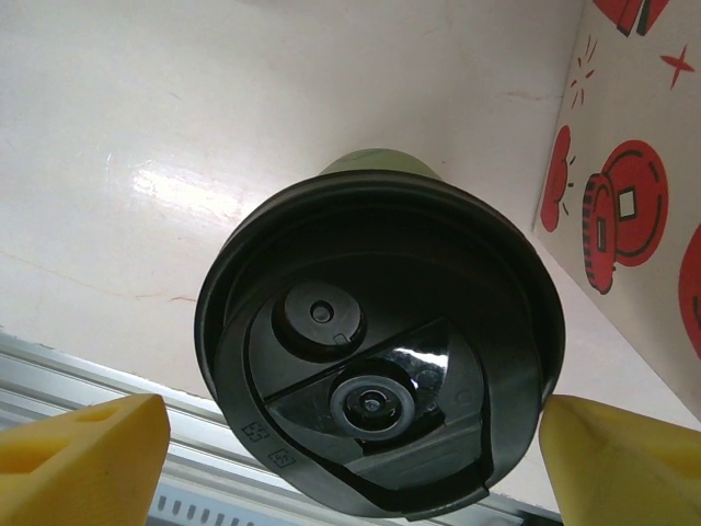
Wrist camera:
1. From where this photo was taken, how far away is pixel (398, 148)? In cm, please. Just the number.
18.9
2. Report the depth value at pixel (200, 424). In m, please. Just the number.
0.271
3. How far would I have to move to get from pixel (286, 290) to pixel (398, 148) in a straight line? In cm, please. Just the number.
12.2
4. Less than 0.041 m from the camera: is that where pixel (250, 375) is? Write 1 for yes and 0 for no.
0
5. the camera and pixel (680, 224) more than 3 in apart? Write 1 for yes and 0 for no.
1
